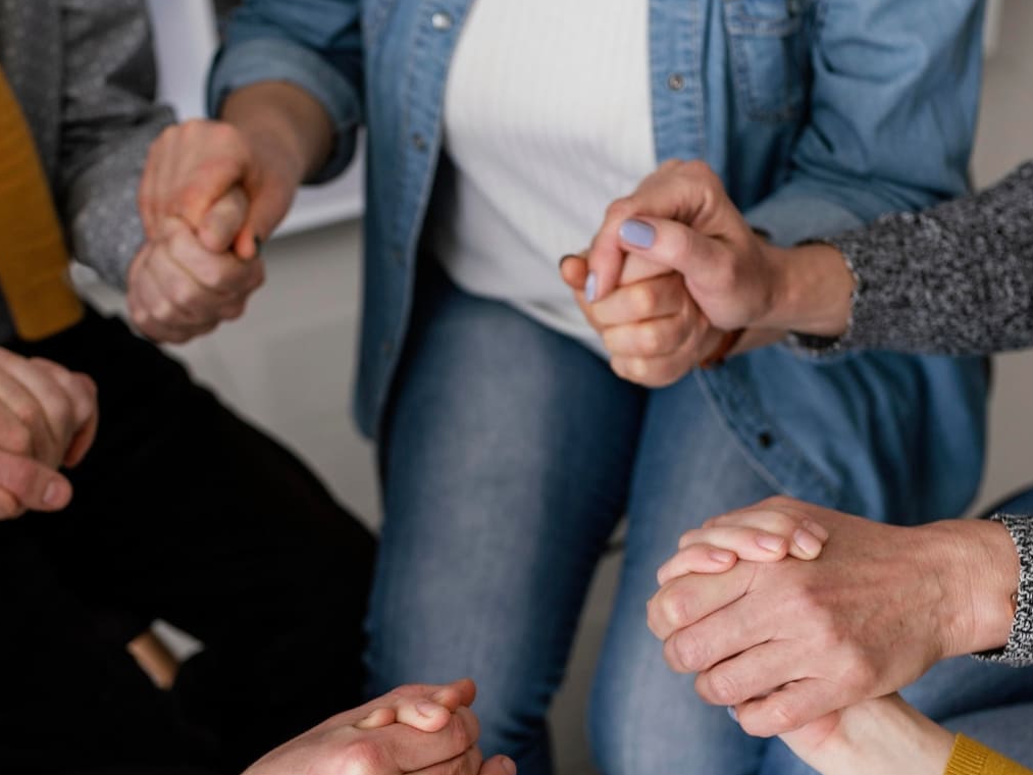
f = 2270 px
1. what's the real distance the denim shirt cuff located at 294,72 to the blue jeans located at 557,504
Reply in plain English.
Just about 1ft.
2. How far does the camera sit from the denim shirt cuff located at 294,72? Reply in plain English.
5ft or so.
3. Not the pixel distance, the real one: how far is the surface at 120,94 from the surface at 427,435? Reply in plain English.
Around 1ft.
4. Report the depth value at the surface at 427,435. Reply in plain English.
I'd estimate 5ft.
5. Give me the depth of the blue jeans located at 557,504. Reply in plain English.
That's 5ft.
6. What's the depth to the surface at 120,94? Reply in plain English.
Close to 5ft.
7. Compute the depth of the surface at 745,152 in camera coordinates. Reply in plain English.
Maybe 5ft.
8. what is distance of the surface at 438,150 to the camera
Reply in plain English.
It's 5ft away.
